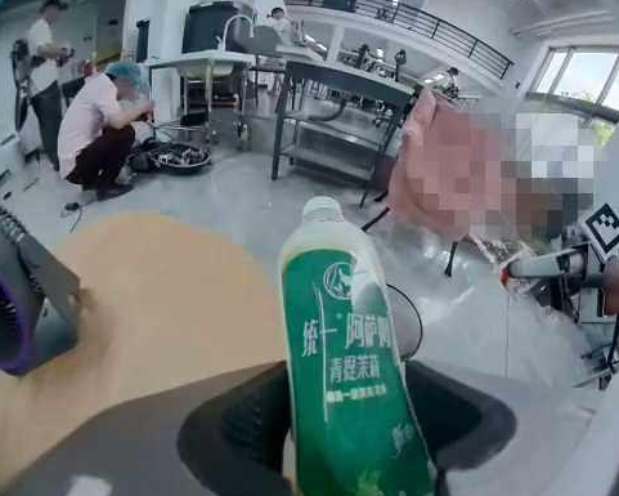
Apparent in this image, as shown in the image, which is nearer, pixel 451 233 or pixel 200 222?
pixel 451 233

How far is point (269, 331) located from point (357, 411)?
159 millimetres

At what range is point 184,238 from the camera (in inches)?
10.93

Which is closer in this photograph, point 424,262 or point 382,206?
point 424,262

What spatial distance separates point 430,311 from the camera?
2.529 ft

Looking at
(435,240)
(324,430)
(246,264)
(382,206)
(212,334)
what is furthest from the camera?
(382,206)

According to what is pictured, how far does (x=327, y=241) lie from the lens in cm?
10.4

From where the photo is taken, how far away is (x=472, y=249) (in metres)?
1.22

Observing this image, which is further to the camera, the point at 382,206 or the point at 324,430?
the point at 382,206

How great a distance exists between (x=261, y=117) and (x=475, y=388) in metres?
1.90

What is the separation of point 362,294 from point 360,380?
0.129ft

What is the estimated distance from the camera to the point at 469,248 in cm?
121.9

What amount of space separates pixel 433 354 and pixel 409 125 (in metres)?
1.08

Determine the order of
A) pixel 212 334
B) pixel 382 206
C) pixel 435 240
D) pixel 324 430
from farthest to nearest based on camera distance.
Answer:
pixel 382 206 > pixel 435 240 > pixel 212 334 > pixel 324 430

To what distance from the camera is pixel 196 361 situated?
16.8 centimetres

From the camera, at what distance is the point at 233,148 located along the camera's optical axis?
1.66m

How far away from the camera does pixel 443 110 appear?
89.8 cm

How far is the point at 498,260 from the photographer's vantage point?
196 mm

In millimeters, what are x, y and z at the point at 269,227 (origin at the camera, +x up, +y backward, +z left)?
(105, -1004, 204)

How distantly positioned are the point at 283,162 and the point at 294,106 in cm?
45.3

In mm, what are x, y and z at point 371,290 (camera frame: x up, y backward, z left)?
(-21, -91, -30)

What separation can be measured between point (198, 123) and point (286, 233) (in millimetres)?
1317

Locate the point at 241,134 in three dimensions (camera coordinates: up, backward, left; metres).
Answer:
(0.965, -1.566, 0.605)
